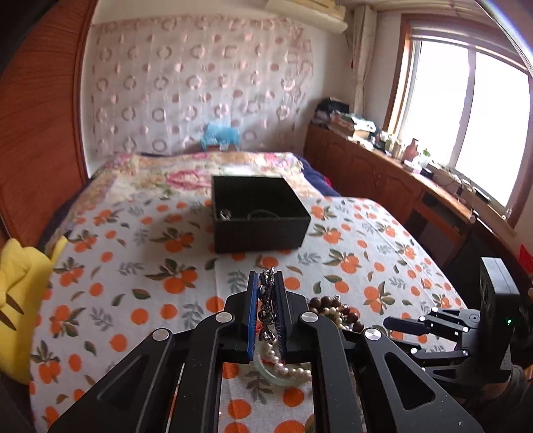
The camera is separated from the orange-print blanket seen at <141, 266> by 22.6 cm.
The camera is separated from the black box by 26.0 cm.
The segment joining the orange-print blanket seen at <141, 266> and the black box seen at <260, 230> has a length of 16.3 cm.
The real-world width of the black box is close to 14.8 cm.
